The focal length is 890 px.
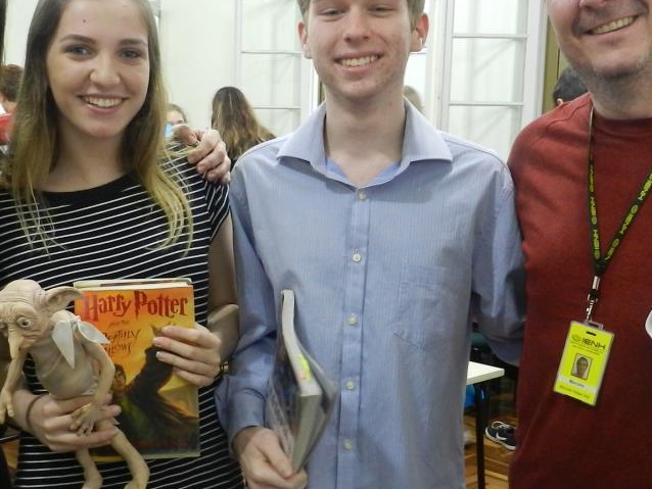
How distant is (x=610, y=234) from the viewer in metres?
1.34

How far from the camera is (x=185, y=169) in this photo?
1.57 m

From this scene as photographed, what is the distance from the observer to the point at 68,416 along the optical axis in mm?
1243

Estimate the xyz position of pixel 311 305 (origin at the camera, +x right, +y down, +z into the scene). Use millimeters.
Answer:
(-26, 101, 1449)

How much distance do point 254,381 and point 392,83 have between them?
54cm

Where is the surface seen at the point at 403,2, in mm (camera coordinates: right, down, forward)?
(122, -390, 1455)

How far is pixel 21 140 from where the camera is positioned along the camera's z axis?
4.70ft

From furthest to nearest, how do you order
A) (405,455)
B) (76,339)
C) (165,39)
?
(165,39), (405,455), (76,339)

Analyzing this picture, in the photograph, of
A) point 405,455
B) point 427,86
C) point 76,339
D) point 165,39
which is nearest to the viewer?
point 76,339

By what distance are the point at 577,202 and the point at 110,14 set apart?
30.9 inches

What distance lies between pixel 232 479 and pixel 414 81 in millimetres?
5971

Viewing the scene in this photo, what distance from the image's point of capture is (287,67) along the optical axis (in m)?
7.82

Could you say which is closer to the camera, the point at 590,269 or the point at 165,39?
the point at 590,269

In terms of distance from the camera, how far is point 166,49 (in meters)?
8.98

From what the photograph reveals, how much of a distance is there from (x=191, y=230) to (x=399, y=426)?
47cm

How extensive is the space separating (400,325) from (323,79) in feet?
1.39

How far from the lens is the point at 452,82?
6.42m

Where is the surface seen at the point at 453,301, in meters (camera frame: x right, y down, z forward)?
(0.20, 0.09, 1.46)

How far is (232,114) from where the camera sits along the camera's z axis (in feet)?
17.5

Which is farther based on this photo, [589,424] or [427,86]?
[427,86]

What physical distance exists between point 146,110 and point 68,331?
1.59 feet

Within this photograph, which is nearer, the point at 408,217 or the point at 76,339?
the point at 76,339

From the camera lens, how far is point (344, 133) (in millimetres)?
1506
